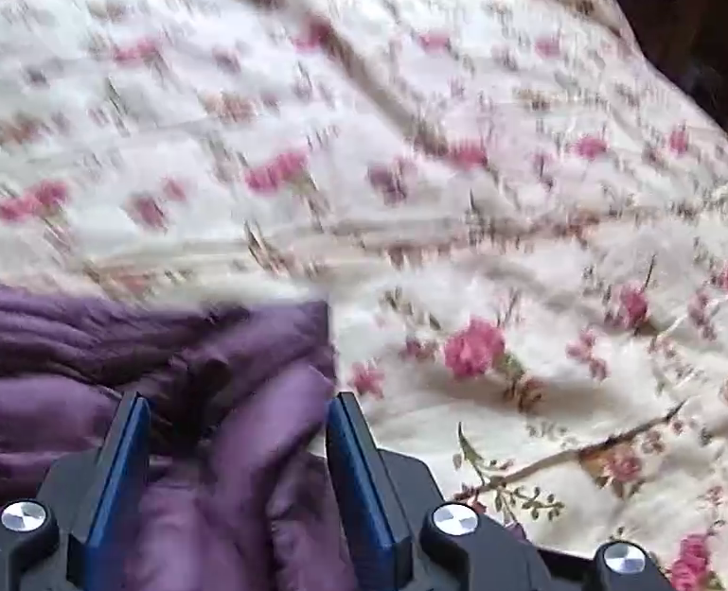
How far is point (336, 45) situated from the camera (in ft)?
1.019

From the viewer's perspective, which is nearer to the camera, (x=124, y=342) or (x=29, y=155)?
(x=124, y=342)

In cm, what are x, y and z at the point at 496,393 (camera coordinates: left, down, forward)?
(-4.6, 3.3, 19.4)

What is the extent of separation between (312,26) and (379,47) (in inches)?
1.64

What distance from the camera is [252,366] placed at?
5.43 inches

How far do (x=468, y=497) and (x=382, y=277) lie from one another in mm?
86

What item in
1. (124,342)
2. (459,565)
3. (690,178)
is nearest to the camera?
(459,565)

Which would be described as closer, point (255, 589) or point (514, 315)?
point (255, 589)

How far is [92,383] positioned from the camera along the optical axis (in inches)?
5.17

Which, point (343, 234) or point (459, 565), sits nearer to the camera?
point (459, 565)

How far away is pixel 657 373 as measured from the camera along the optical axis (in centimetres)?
21.3

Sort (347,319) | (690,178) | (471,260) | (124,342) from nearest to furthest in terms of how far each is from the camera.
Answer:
(124,342) < (347,319) < (471,260) < (690,178)

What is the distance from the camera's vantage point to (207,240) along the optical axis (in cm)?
20.8

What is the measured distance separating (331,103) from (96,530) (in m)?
0.243

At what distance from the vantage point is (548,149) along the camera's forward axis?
0.970ft

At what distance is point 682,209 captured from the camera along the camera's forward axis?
28.8 centimetres

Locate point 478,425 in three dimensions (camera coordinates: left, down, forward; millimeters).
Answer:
(-39, 42, 186)

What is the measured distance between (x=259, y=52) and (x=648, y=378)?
0.823 feet

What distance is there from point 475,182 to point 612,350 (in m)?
0.099

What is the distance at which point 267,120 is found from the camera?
0.259 m

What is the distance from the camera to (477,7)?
405 mm

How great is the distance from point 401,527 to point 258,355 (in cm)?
6.9

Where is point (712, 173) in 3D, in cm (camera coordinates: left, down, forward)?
(-23.3, -7.4, 32.6)
